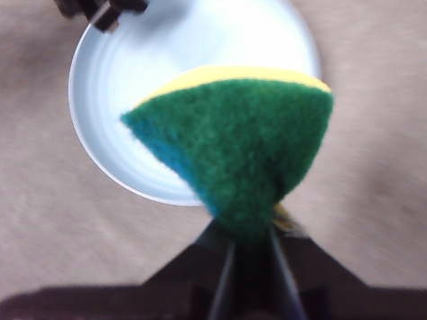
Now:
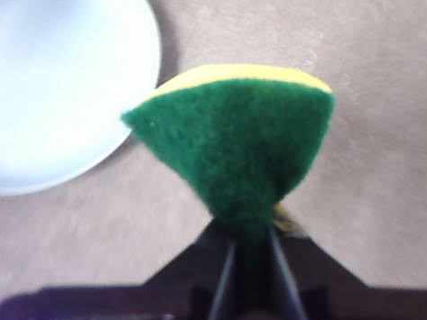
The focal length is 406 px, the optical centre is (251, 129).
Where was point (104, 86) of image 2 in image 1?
hidden
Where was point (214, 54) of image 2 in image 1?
[349, 105]
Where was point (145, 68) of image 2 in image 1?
hidden
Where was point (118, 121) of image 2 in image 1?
hidden
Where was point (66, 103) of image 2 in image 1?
hidden
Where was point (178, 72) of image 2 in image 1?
hidden
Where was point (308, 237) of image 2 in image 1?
on the gripper
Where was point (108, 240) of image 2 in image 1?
hidden
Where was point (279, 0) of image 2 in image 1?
[414, 68]
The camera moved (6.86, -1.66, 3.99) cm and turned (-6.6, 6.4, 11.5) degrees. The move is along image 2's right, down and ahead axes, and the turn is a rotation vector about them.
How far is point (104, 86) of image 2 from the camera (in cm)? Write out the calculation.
Same point in image 1: hidden, so can't triangulate
Depth: about 32.0 cm
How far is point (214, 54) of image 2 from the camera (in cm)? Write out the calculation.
Same point in image 1: (349, 105)
Lens distortion: small
Corrected for the turn = (349, 105) rotated by (6.6, -6.4, -11.5) degrees = (292, 44)
Shift in x = 292 - 214 = 78 px
Pixels from centre = 292 - 251 = 41 px
Depth = (focal length * move right - pixels from centre * move ahead) / shift = (406 * 6.86 - 41 * 3.99) / 78 = (2785.16 - 163.59) / 78 = 2621.57 / 78 = 33.6 cm
